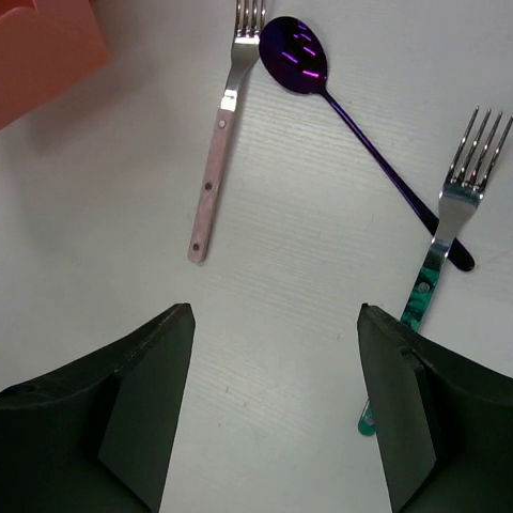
[request] Nudge the purple spoon at (292, 52) a little rightward in the picture: are the teal-handled fork at (465, 184) and the purple spoon at (292, 52) then closer together or further apart?
[reply] Closer together.
[request] Suppose the picture is drawn on a screen starting at its bottom row. Which shows up first, the teal-handled fork at (465, 184) or the purple spoon at (292, 52)?
[reply] The teal-handled fork.
[request] Measuring each object's horizontal distance from the right edge of the image, which is closer, the purple spoon at (292, 52) or the teal-handled fork at (465, 184)?
[reply] The teal-handled fork.
